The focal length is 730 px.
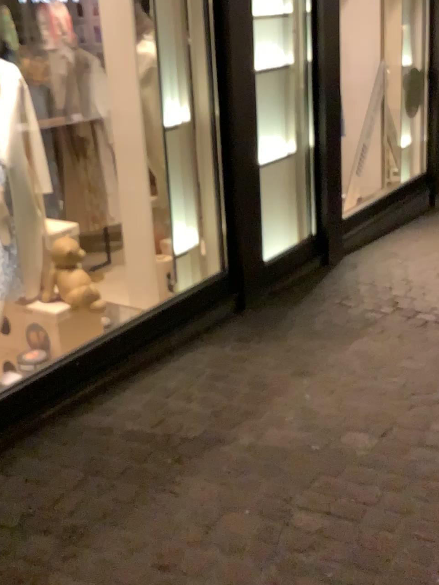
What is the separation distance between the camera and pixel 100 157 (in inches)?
190

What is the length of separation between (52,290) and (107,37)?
142 centimetres

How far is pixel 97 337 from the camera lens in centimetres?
319

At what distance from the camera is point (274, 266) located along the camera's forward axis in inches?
173

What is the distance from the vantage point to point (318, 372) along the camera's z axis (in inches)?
128

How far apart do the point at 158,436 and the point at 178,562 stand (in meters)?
0.69

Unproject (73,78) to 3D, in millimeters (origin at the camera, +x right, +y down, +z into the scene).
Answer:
(-937, -1366, 4560)

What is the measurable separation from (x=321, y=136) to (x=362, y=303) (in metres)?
1.15

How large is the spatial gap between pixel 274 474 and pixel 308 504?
0.19 m

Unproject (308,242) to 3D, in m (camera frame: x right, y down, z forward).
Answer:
(0.57, -0.32, 4.75)

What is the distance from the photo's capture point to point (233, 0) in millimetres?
3513

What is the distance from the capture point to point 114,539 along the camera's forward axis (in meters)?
2.19

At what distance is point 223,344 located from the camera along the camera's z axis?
11.7ft

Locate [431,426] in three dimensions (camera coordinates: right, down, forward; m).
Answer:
(0.77, 0.48, 2.78)

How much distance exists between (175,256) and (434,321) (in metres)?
1.43

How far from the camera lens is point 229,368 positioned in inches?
130

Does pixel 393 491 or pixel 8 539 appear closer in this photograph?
pixel 8 539

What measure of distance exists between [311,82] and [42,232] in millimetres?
1986

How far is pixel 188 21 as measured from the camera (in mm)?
3635
